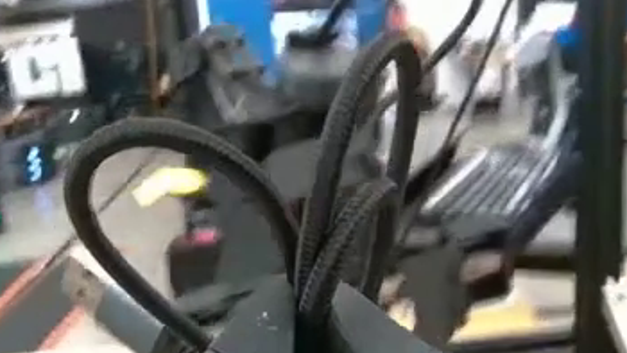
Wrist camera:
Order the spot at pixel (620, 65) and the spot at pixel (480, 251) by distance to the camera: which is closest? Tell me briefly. That would be the spot at pixel (480, 251).
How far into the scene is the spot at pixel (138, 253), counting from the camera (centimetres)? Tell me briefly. Somewhere near 365.4 cm.
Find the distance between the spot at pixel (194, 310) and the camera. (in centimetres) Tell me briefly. Close to 29.7 cm.
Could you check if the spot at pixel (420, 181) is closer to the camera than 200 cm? Yes
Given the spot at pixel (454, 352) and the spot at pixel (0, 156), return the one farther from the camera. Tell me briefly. Farther: the spot at pixel (0, 156)
